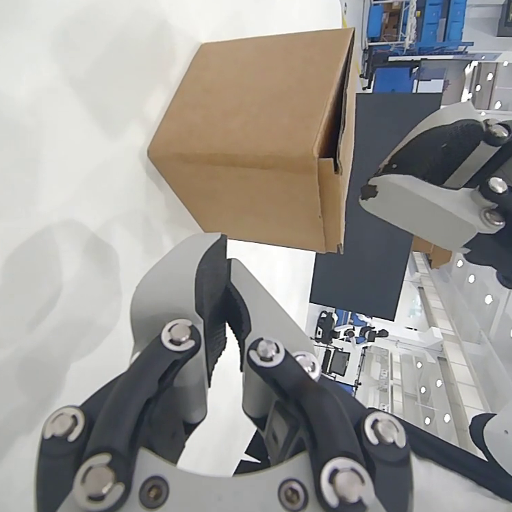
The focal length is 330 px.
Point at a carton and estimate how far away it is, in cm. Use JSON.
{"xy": [260, 154], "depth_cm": 13.7}
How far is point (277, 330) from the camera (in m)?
0.097
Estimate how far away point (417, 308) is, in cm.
669.1
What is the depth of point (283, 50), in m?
0.156
